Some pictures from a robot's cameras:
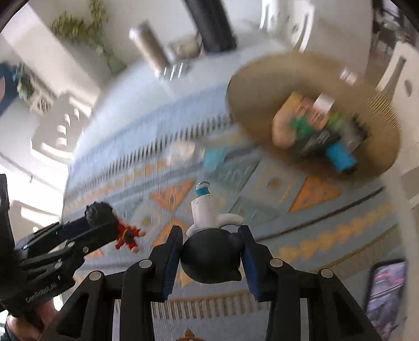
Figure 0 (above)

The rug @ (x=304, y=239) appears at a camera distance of 17 centimeters.
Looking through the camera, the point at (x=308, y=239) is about 17 centimeters away.
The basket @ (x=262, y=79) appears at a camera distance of 27 centimeters.
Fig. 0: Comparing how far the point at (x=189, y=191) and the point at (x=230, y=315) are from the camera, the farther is the point at (x=189, y=191).
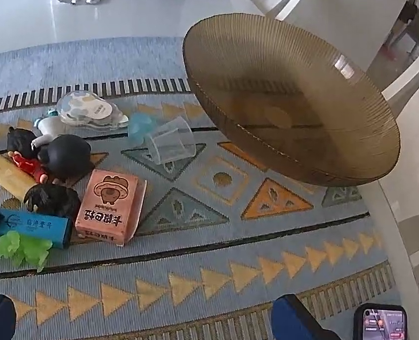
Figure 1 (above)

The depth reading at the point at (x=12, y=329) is 8 centimeters.
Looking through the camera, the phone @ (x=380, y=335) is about 23 centimeters away.
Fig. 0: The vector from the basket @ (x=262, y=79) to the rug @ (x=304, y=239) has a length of 26 centimeters.
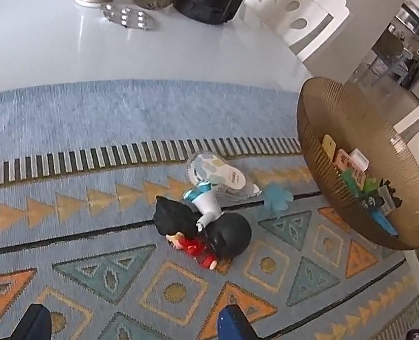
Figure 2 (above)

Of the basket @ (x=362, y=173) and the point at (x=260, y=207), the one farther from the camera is the basket @ (x=362, y=173).
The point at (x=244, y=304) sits 25 centimeters from the camera.
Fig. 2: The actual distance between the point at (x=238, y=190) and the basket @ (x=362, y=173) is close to 23 centimeters.
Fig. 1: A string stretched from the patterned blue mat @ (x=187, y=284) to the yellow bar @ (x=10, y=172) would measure 18 centimeters.
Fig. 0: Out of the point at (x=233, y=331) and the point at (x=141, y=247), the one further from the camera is the point at (x=141, y=247).
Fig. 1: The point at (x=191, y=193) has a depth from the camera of 28 centimeters.
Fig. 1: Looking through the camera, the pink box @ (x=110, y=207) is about 23 centimeters away.
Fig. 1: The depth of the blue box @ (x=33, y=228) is 21 centimeters.
